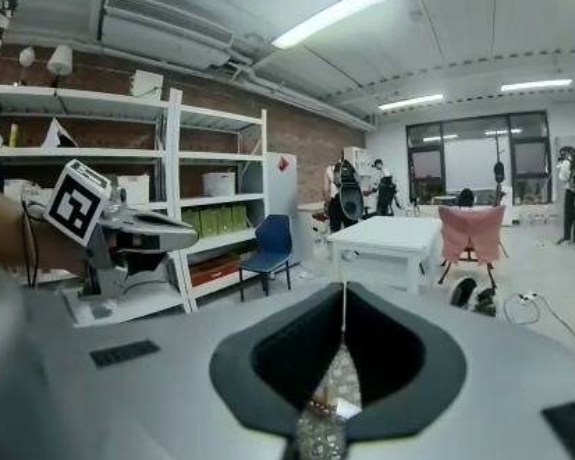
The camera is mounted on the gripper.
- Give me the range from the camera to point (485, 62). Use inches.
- 57.2 in.
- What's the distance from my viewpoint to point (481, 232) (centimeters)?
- Approximately 135.7 cm.
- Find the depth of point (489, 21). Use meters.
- Depth: 0.812 m.
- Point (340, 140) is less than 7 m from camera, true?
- Yes
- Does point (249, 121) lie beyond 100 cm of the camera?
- Yes
